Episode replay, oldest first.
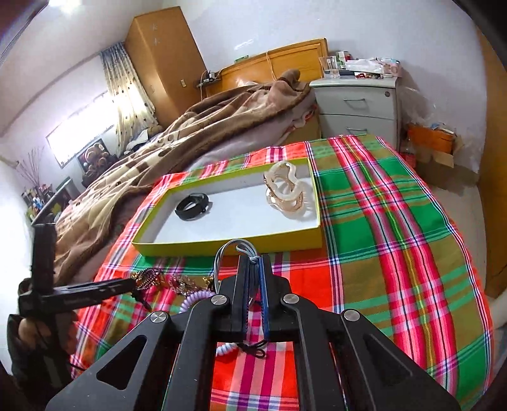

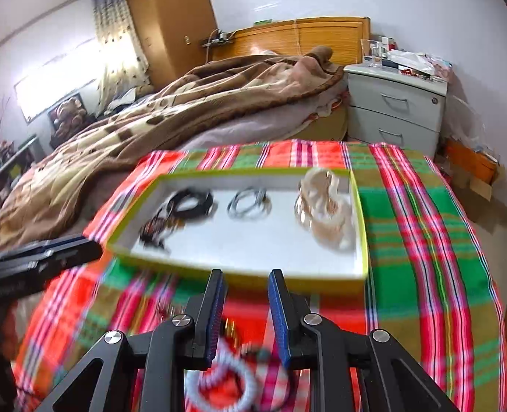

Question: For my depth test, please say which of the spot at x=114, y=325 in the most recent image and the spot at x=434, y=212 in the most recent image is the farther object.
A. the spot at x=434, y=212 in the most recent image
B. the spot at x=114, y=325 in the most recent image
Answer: A

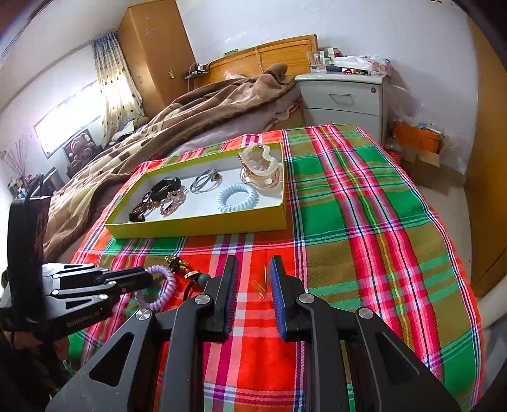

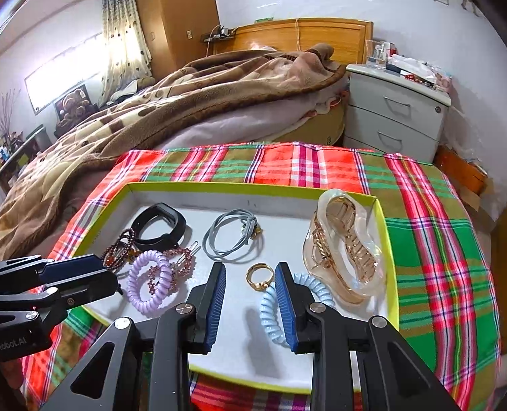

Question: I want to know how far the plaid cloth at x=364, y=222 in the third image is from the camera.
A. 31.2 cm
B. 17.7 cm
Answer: B

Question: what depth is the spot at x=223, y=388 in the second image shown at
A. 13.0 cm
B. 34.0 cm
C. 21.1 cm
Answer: A

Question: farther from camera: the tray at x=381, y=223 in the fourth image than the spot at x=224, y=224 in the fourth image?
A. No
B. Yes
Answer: A

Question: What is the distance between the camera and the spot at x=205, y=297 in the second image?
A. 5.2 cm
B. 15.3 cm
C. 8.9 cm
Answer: C

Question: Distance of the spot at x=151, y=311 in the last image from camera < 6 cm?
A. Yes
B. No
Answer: B

